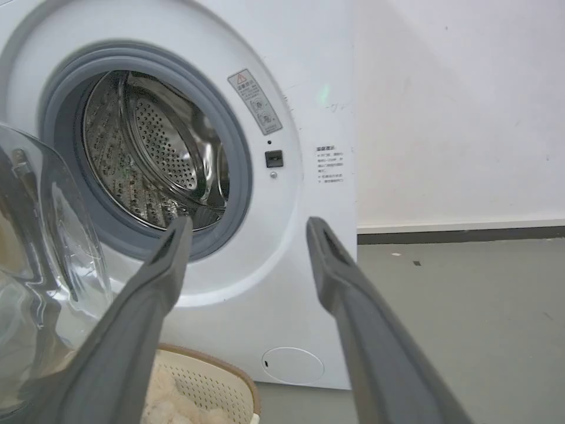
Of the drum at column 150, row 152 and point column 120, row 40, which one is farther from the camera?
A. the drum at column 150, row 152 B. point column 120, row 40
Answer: A.
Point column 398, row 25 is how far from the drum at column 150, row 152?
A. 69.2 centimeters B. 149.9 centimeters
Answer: A.
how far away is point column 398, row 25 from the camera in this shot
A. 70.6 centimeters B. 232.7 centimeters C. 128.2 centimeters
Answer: A.
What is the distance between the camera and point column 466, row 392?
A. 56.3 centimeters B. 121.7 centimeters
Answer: A.
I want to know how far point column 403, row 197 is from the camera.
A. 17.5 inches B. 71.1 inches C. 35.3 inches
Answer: C.
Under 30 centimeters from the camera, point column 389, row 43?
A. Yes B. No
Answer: B.
